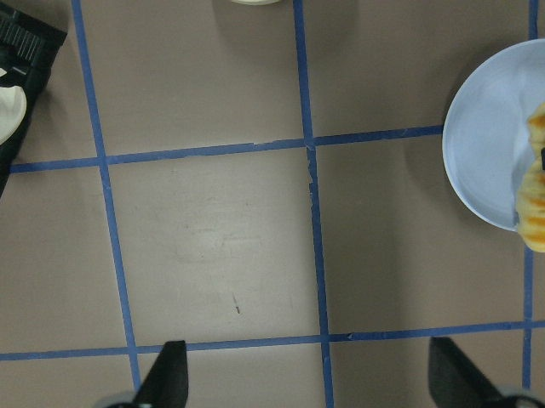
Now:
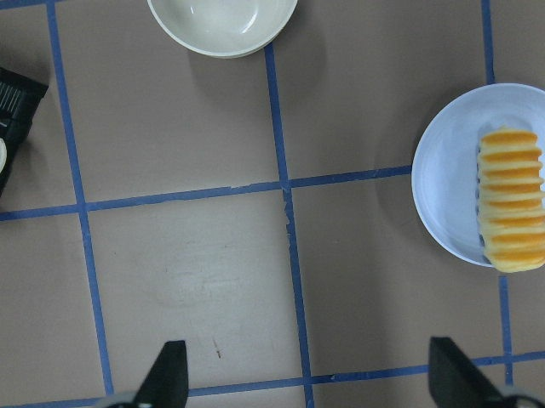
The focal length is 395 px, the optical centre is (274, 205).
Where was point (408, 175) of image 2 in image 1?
[438, 135]
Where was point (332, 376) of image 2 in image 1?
[349, 335]
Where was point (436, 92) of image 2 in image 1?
[474, 47]
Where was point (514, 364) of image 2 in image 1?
[534, 330]
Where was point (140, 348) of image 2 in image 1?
[160, 302]
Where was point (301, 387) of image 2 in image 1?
[319, 344]
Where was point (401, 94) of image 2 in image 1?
[436, 48]
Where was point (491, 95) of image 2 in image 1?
[534, 51]
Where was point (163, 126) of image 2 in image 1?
[185, 77]
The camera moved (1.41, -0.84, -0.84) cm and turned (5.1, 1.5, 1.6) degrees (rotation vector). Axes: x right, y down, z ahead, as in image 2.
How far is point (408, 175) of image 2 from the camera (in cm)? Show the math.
Same point in image 1: (438, 135)
Lens distortion: small
With the camera's turn undone = (438, 135) rotated by (-5.1, -1.5, -1.6) degrees = (423, 167)
Shift in x = 423 − 408 = 15 px
Pixels from centre = 423 − 274 = 149 px
Depth = (focal length × move right − pixels from centre × move ahead) ÷ shift = (395 × 1.41 − 149 × (-0.84)) ÷ 15 = (556.95 − (-125.16)) ÷ 15 = 682.11 ÷ 15 = 45.5 cm
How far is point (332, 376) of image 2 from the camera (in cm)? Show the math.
Same point in image 1: (349, 335)
Lens distortion: small
With the camera's turn undone = (349, 335) rotated by (-5.1, -1.5, -1.6) degrees = (345, 372)
Shift in x = 345 − 332 = 13 px
Pixels from centre = 345 − 274 = 71 px
Depth = (focal length × move right − pixels from centre × move ahead) ÷ shift = (395 × 1.41 − 71 × (-0.84)) ÷ 13 = (556.95 − (-59.64)) ÷ 13 = 616.59 ÷ 13 = 47.4 cm
